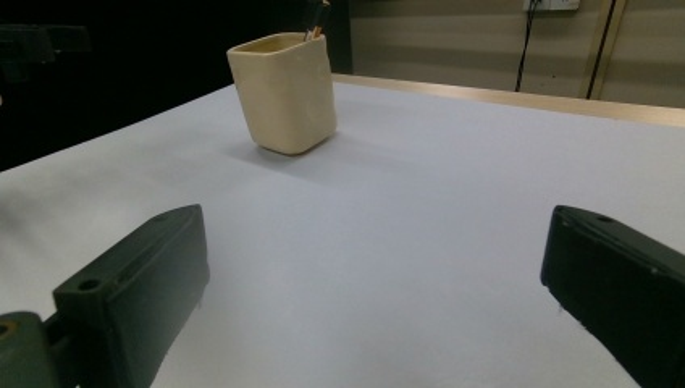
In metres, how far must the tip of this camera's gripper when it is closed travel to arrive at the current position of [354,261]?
0.137

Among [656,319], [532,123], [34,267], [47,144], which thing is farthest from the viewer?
[47,144]

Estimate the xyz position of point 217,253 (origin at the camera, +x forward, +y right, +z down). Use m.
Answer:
(0.270, -0.095, 0.045)

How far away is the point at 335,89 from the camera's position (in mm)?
551

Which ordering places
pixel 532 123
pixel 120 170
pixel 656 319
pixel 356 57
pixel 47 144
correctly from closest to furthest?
pixel 656 319 < pixel 532 123 < pixel 120 170 < pixel 47 144 < pixel 356 57

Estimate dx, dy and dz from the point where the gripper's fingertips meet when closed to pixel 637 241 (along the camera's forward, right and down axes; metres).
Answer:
(-0.043, 0.050, 0.001)

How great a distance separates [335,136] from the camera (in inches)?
16.18

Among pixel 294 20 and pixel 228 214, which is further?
pixel 294 20

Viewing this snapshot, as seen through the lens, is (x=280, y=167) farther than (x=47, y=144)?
No

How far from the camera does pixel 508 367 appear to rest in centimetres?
17.0

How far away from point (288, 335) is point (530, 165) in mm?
248

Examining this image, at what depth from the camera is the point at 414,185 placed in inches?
12.12

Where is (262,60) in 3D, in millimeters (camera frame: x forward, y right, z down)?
(323, -73, -124)

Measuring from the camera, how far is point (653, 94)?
116.9 centimetres

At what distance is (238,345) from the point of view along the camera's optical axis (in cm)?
20.2

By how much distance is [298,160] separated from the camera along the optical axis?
374 mm

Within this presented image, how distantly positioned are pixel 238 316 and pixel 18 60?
260 mm

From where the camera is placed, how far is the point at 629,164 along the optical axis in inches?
11.45

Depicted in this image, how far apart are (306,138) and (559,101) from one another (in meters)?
0.338

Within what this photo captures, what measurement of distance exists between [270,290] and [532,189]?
0.217 m

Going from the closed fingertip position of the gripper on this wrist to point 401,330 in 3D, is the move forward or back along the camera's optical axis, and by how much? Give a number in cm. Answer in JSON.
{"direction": "forward", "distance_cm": 8.3}

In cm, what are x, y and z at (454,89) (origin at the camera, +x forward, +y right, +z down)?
(54.0, 17.5, -16.2)

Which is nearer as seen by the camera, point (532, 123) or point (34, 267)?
point (34, 267)

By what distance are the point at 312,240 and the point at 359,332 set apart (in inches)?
3.46

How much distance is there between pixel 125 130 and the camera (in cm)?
53.0

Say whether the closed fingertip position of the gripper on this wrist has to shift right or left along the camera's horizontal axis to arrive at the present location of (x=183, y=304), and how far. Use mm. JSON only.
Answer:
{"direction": "left", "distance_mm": 44}

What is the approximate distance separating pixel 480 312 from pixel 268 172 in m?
0.243
